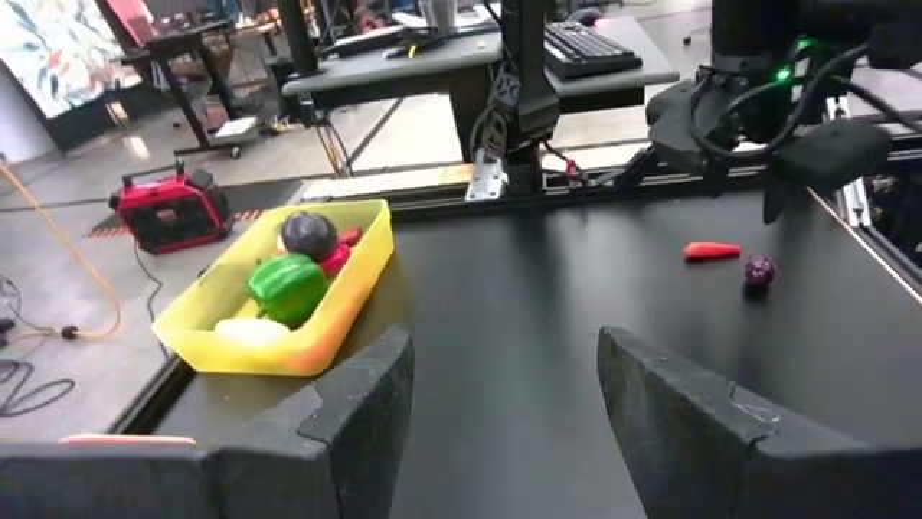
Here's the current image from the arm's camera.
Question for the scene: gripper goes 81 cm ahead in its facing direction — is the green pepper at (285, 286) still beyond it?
No.
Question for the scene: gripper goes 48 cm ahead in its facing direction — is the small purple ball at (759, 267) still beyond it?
No.
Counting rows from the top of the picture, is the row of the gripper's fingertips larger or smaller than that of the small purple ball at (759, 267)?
Larger.
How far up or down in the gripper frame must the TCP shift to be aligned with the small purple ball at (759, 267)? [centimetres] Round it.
10 cm down.
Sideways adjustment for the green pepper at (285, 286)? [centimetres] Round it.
20 cm left.
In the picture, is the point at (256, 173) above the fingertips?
Yes.
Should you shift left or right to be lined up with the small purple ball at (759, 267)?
Right.
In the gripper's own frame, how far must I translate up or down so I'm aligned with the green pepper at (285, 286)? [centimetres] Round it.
14 cm down.
